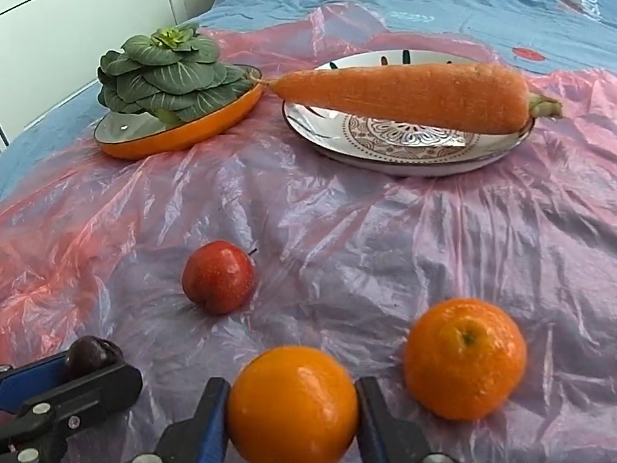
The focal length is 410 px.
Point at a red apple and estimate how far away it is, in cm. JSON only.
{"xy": [218, 276], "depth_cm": 17.8}
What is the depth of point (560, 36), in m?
0.42
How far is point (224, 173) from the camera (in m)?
0.25
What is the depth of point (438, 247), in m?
0.18
